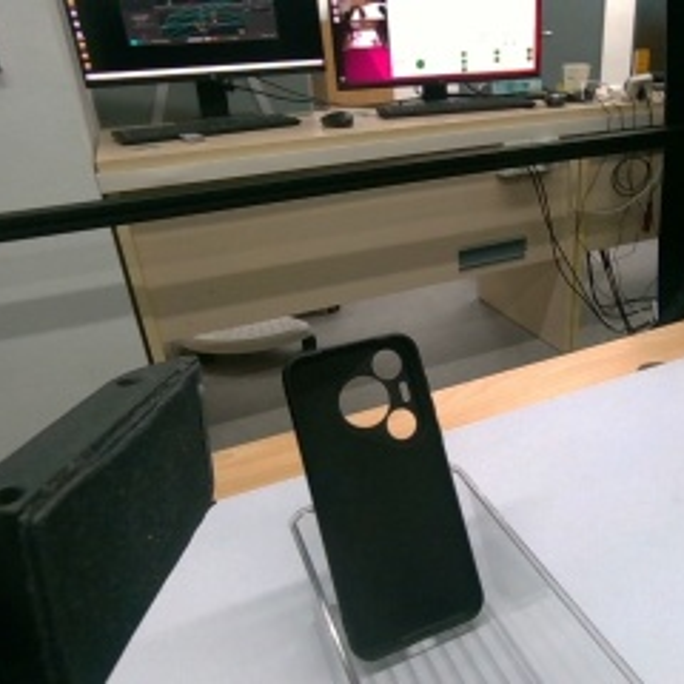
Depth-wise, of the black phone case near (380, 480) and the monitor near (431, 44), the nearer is the black phone case.
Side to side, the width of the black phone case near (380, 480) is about 3.0 inches.
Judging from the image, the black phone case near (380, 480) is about 6.5 inches long.
